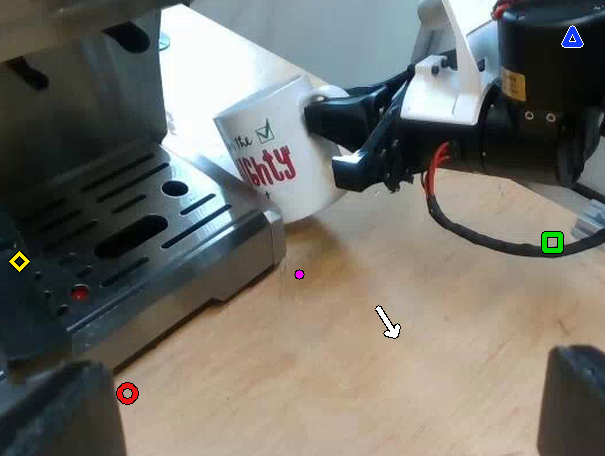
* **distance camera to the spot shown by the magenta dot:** 53.5 cm.
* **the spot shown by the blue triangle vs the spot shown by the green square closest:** The spot shown by the blue triangle.
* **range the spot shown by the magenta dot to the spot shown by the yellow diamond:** 30.8 cm.
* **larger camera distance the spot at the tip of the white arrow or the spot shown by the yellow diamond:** The spot at the tip of the white arrow.
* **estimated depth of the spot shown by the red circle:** 43.4 cm.
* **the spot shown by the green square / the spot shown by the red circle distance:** 38.2 cm.
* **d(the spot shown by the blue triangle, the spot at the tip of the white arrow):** 25.0 cm.
